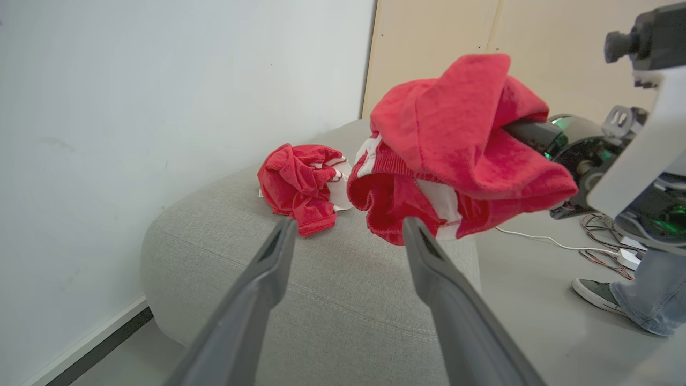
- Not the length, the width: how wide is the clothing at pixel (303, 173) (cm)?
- Roughly 13 centimetres.
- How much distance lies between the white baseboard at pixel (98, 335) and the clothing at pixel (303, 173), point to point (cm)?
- Roughly 54 centimetres.
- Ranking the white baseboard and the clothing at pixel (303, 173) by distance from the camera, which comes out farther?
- The white baseboard.
